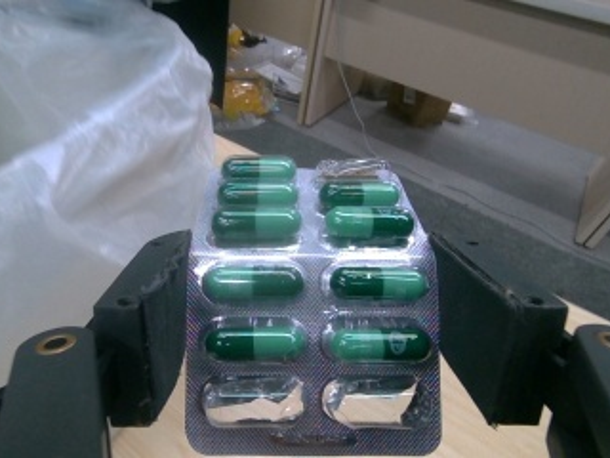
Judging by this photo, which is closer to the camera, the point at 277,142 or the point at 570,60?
the point at 570,60

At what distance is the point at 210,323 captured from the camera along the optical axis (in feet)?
0.28

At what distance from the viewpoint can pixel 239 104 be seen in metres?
1.72

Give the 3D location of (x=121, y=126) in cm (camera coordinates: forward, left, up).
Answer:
(14.6, 6.7, 3.7)

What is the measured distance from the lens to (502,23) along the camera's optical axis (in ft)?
3.93

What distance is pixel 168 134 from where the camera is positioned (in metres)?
0.17

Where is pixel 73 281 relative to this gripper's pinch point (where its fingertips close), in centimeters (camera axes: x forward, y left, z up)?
(1.6, 7.5, -1.1)

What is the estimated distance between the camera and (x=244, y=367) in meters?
0.08

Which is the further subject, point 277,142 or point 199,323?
point 277,142

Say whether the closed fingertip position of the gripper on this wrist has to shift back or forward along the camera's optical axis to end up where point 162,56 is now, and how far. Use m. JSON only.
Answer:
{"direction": "forward", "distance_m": 0.081}

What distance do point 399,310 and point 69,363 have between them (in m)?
0.06

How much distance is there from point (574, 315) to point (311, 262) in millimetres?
445

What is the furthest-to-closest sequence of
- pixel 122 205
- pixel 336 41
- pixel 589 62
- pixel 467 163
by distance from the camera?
pixel 467 163
pixel 336 41
pixel 589 62
pixel 122 205

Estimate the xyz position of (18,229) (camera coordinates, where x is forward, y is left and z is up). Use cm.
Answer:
(11.1, 8.2, 0.0)

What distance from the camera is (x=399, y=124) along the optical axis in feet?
5.87

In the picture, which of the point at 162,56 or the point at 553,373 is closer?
the point at 553,373

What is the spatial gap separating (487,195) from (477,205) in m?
0.07

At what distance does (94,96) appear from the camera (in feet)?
0.76

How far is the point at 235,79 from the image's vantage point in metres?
1.85

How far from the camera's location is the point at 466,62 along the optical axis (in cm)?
130.2

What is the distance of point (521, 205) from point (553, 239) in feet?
0.55

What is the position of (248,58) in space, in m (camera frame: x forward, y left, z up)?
(2.054, 0.283, 0.854)

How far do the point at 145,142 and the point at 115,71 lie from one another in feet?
0.31

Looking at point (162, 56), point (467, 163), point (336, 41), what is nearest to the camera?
point (162, 56)

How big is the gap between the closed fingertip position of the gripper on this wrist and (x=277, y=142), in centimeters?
151.6

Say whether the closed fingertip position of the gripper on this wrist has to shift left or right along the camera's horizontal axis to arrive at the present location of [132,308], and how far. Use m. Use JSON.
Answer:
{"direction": "left", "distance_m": 0.027}
